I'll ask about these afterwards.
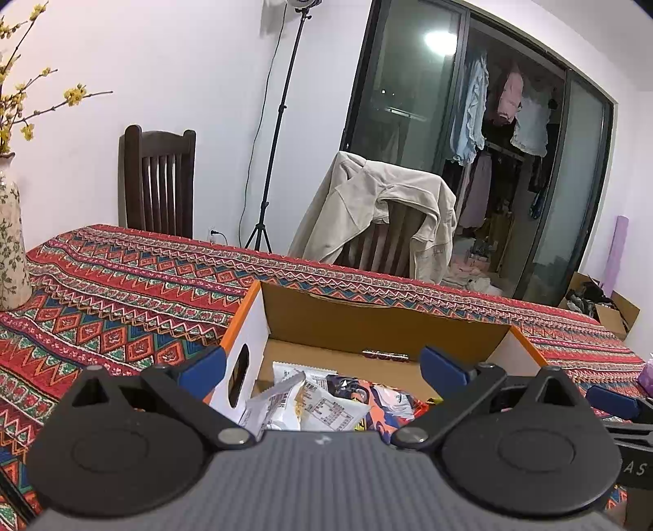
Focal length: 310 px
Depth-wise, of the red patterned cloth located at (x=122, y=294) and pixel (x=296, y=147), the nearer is the red patterned cloth located at (x=122, y=294).
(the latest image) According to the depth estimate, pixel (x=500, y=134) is 2.5 metres from the camera.
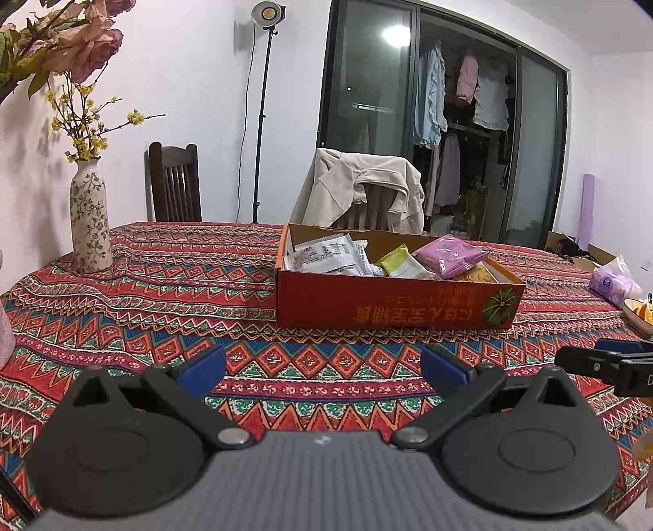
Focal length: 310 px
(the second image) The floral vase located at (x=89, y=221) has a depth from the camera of 0.4 metres.
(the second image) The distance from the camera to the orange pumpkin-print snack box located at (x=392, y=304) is 0.3 metres.
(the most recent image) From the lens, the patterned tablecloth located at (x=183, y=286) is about 0.4 metres away.
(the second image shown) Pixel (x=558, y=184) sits 2.2 metres from the camera.
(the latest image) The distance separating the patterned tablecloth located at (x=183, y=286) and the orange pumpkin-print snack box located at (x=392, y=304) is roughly 0.3 metres.
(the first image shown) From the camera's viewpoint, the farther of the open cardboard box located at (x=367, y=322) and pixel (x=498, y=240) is pixel (x=498, y=240).
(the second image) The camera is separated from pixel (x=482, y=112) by 2.5 metres.
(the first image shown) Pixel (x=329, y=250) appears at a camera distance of 1.1 metres.
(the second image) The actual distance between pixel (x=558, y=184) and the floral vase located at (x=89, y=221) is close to 3.2 metres.
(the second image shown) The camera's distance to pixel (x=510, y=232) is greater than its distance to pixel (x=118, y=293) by 2.1 metres.
